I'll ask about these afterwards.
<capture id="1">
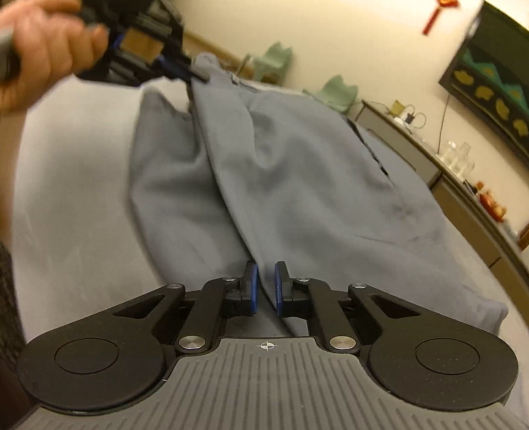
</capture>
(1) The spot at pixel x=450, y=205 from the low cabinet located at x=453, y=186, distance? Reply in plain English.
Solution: Measured in 3D, the distance from the spot at pixel x=450, y=205 to the low cabinet located at x=453, y=186 is 11 centimetres.
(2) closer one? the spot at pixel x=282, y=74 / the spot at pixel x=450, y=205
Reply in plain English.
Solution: Between the spot at pixel x=282, y=74 and the spot at pixel x=450, y=205, the one closer to the camera is the spot at pixel x=450, y=205.
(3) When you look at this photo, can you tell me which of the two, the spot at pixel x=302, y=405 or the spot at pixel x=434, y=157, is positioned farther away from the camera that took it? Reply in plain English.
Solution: For the spot at pixel x=302, y=405 versus the spot at pixel x=434, y=157, the deeper object is the spot at pixel x=434, y=157.
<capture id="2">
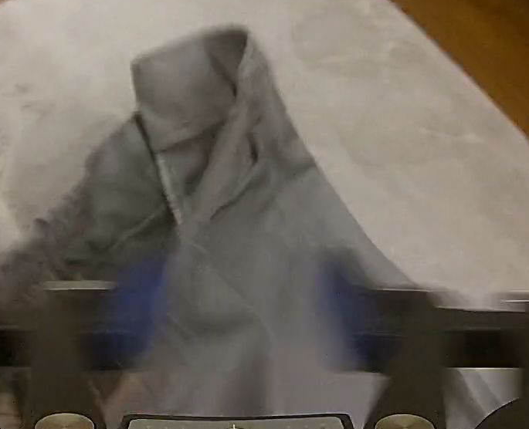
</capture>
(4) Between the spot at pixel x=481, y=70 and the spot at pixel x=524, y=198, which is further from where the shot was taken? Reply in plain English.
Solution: Comparing how far the spot at pixel x=524, y=198 and the spot at pixel x=481, y=70 are from the camera, the farther is the spot at pixel x=481, y=70.
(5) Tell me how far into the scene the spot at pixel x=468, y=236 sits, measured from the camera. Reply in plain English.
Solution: The scene depth at the spot at pixel x=468, y=236 is 29 centimetres.
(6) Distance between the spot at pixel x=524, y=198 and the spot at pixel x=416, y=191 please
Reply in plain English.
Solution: The segment joining the spot at pixel x=524, y=198 and the spot at pixel x=416, y=191 has a length of 7 centimetres.
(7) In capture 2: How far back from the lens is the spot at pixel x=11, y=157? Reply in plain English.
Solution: The depth of the spot at pixel x=11, y=157 is 25 centimetres.
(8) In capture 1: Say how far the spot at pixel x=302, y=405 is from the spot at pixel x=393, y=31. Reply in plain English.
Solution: Measured point to point, the spot at pixel x=302, y=405 and the spot at pixel x=393, y=31 are 213 centimetres apart.
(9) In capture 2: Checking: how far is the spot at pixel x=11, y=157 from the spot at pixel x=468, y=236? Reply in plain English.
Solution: The segment joining the spot at pixel x=11, y=157 and the spot at pixel x=468, y=236 has a length of 23 centimetres.
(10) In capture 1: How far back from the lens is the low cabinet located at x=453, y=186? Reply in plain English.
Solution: Along the camera's viewing axis, the low cabinet located at x=453, y=186 is 115 centimetres out.
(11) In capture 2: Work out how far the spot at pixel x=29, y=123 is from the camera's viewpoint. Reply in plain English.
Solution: The scene depth at the spot at pixel x=29, y=123 is 26 centimetres.
